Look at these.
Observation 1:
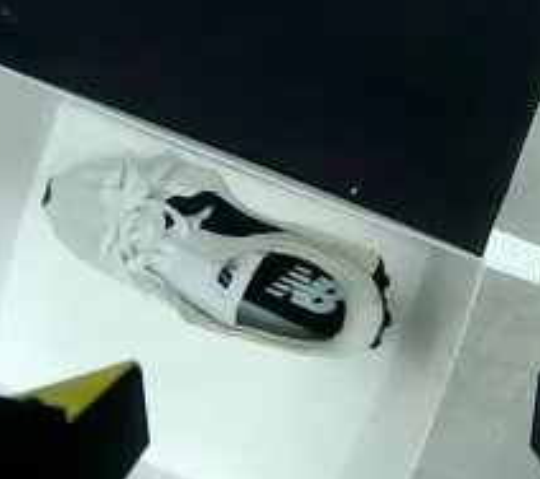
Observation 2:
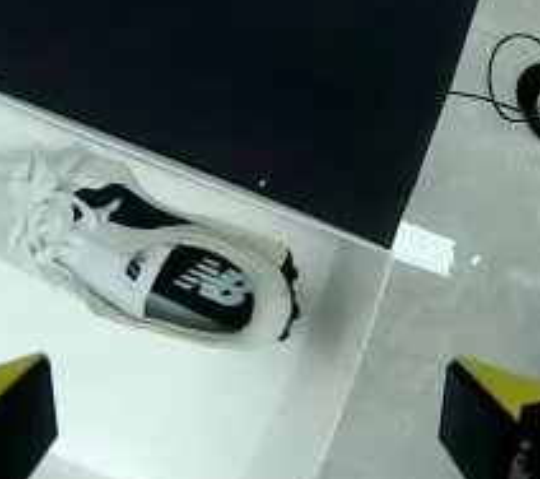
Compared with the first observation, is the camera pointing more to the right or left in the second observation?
right
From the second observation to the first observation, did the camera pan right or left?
left
